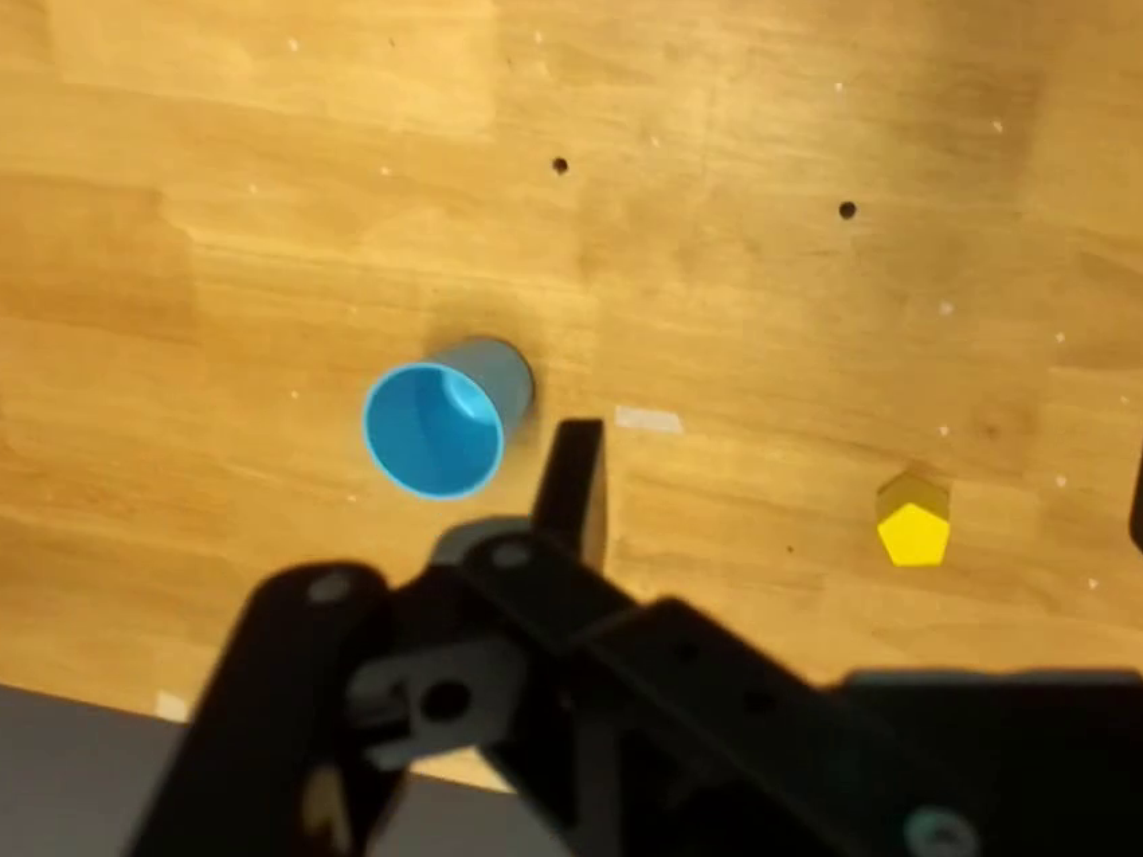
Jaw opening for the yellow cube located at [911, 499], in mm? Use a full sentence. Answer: The breadth of the yellow cube located at [911, 499] is about 38 mm.
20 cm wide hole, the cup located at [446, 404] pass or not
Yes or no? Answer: yes
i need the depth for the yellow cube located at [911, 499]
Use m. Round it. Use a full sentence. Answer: From the viewpoint of this photo, the yellow cube located at [911, 499] is 0.54 m away.
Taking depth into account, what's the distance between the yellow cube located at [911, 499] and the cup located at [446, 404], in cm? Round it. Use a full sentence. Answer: The distance from the yellow cube located at [911, 499] to the cup located at [446, 404] is 28 cm.
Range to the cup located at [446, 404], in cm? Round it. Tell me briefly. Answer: The cup located at [446, 404] sits 59 cm from the camera.
